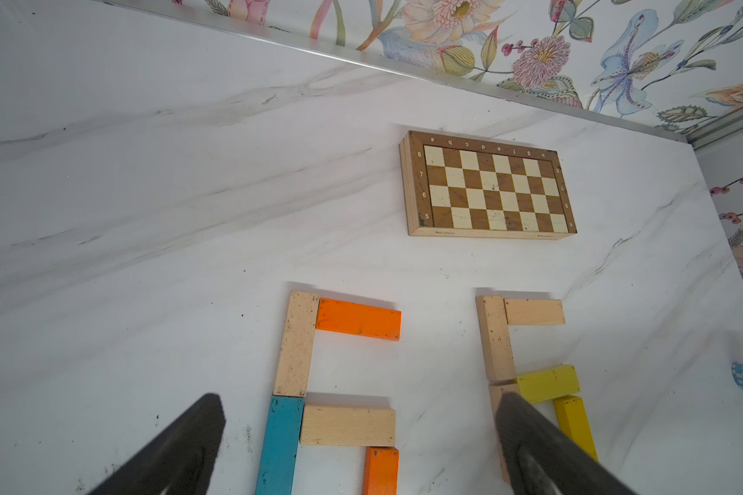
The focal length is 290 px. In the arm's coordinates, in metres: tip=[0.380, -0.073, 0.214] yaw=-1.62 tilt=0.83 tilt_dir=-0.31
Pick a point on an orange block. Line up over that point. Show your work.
Orange block: at (344, 317)
Going straight down, the gripper lands at: (306, 371)
Error right in the picture ≈ 0.036 m
Error up in the picture ≈ 0.047 m
Picture right, in the arm's axes = (cos(yaw), sin(yaw)) = (cos(-1.62), sin(-1.62)) = (-0.049, -0.999)
Picture up, in the arm's axes = (-sin(yaw), cos(yaw)) = (0.999, -0.049)
Move = error right × picture right + error up × picture up = 0.036 × (-0.049, -0.999) + 0.047 × (0.999, -0.049) = (0.045, -0.038) m
Target = tip + move = (0.380, -0.073) + (0.045, -0.038) = (0.425, -0.111) m
Distance to move = √(0.045² + (-0.038)²) = 0.059 m
Lined up before moving (within 0.02 m)? 0.059 ≥ 0.02, so no
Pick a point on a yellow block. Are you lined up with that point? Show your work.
Yellow block: at (569, 407)
Going straight down, the gripper lands at: (306, 371)
Error right in the picture ≈ 0.306 m
Error up in the picture ≈ -0.042 m
Picture right, in the arm's axes = (cos(yaw), sin(yaw)) = (cos(-1.62), sin(-1.62)) = (-0.049, -0.999)
Picture up, in the arm's axes = (-sin(yaw), cos(yaw)) = (0.999, -0.049)
Move = error right × picture right + error up × picture up = 0.306 × (-0.049, -0.999) + (-0.042) × (0.999, -0.049) = (-0.057, -0.304) m
Target = tip + move = (0.380, -0.073) + (-0.057, -0.304) = (0.323, -0.377) m
Distance to move = √((-0.057)² + (-0.304)²) = 0.309 m
Lined up (within 0.02 m)? 0.309 ≥ 0.02, so no
